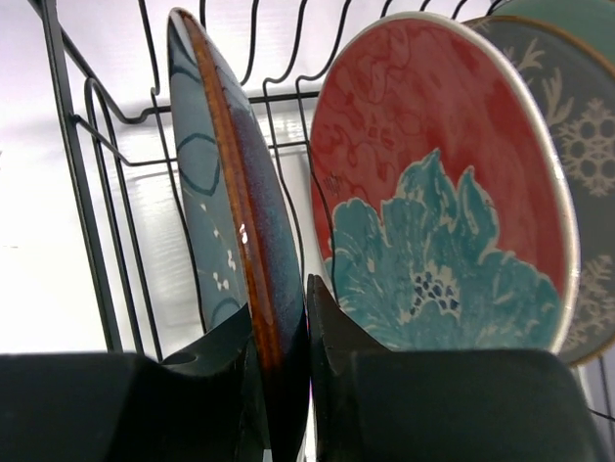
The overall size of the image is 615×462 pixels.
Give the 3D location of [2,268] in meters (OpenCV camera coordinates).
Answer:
(-0.195, 0.024, 0.245)

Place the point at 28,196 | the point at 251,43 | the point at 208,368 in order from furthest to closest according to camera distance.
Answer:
the point at 251,43
the point at 28,196
the point at 208,368

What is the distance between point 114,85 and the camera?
267mm

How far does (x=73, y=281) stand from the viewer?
25.8 centimetres

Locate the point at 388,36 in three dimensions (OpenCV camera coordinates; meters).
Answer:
(0.040, -0.096, 0.191)

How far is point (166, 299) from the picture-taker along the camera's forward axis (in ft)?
0.91

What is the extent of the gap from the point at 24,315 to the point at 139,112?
155 mm

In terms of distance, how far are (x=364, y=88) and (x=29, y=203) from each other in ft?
0.74

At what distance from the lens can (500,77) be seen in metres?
0.14

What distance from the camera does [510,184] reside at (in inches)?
5.74

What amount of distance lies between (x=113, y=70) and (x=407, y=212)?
22.1 centimetres

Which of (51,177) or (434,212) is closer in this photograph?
(434,212)

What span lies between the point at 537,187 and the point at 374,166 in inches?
4.78

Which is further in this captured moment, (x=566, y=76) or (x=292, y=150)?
(x=292, y=150)

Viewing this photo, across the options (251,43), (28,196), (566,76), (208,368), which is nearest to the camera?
(208,368)

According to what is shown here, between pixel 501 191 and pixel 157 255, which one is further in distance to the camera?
pixel 157 255

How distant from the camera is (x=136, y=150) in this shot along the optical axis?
0.27 meters

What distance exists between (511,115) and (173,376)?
0.462 feet

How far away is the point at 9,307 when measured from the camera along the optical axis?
0.25 meters

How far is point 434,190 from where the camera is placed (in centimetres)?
20.1

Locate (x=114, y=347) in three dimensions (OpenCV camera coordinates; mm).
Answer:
(-70, 43, 140)

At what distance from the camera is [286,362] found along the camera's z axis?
0.308 feet

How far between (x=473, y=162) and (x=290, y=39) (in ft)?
0.68
